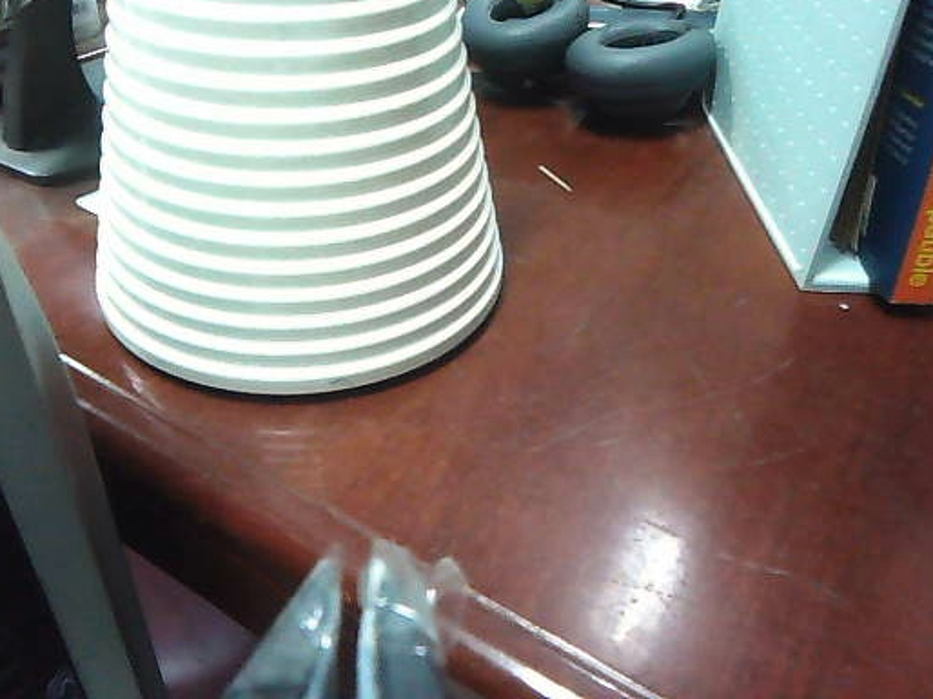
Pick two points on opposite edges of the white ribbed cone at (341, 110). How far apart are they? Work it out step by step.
Actual size ≈ 14.0 cm
Edge pixels: (106, 110), (474, 110)
Apparent size = 474 - 106 = 368 px
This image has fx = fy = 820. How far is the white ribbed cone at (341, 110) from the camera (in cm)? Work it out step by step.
Distance = focal length × actual size / apparent size = 820 × 14.0 / 368 = 31.2 cm
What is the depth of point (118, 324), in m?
0.33
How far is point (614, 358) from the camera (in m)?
0.34
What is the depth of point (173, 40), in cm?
27.7
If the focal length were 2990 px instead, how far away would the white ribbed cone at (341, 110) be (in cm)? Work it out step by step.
Distance = focal length × actual size / apparent size = 2990 × 14.0 / 368 = 113.8 cm
